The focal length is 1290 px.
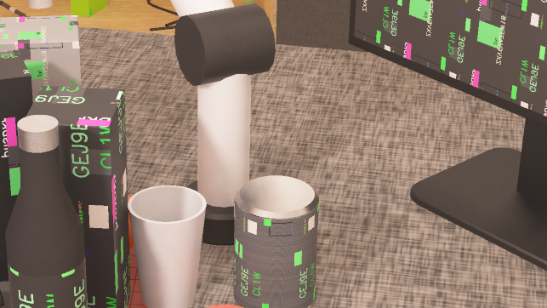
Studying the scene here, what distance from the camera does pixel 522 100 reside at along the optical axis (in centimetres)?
129.3

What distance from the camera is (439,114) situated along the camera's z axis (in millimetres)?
1537

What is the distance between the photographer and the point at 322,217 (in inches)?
51.62

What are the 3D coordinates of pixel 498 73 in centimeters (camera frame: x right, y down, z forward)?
(23.0, -8.2, 130.6)

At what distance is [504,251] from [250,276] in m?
0.28

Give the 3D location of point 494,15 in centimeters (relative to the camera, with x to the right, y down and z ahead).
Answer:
(22.2, -13.9, 128.8)

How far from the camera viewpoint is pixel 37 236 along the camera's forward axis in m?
0.98

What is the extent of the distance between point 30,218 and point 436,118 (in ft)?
2.21

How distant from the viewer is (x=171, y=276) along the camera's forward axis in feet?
3.71

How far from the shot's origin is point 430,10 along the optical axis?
135.3cm

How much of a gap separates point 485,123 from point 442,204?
8.99 inches

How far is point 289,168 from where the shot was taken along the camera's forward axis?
4.610 ft

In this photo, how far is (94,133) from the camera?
1.02 m
